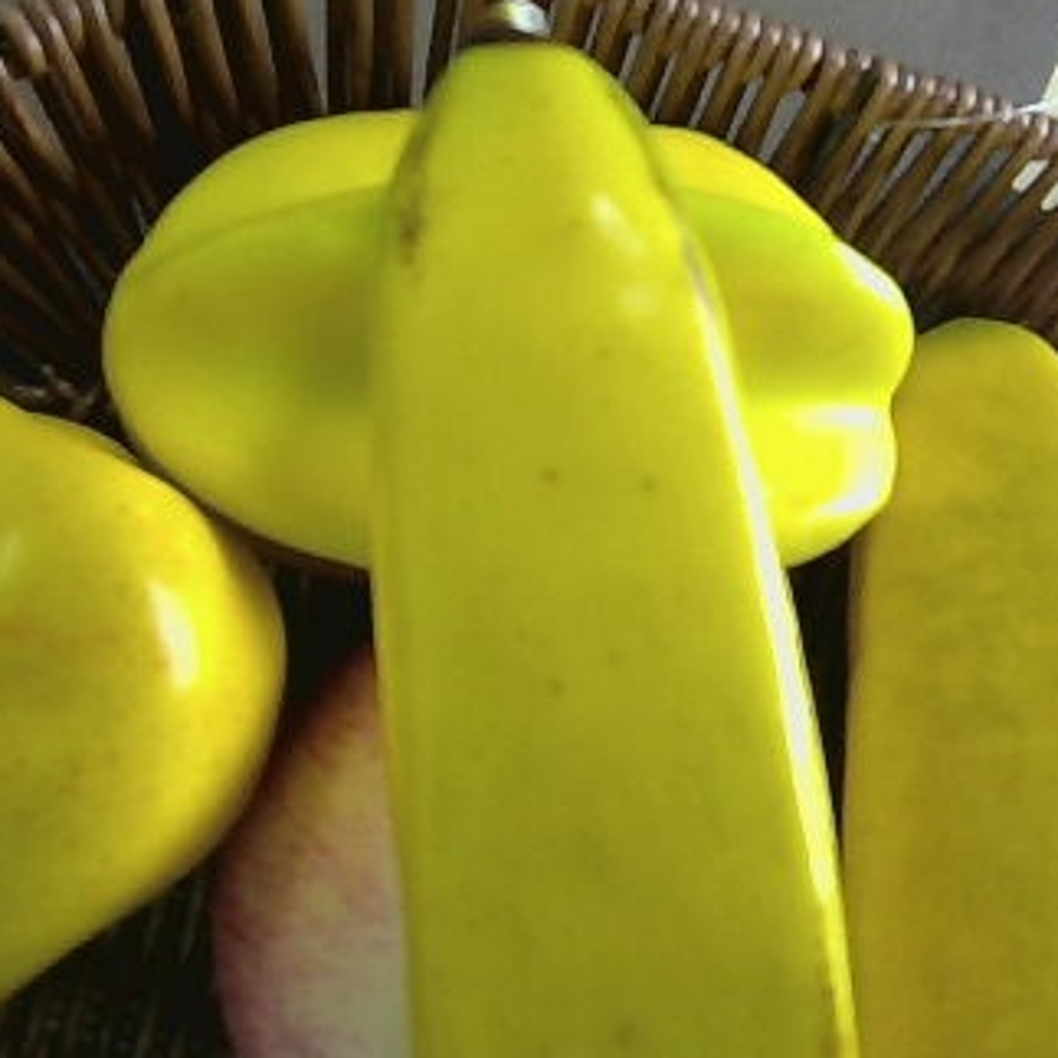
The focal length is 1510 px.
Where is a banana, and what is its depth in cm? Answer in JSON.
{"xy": [630, 1003], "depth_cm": 11.0}
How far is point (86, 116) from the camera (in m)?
0.194
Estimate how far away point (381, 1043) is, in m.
0.162
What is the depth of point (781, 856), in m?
0.112
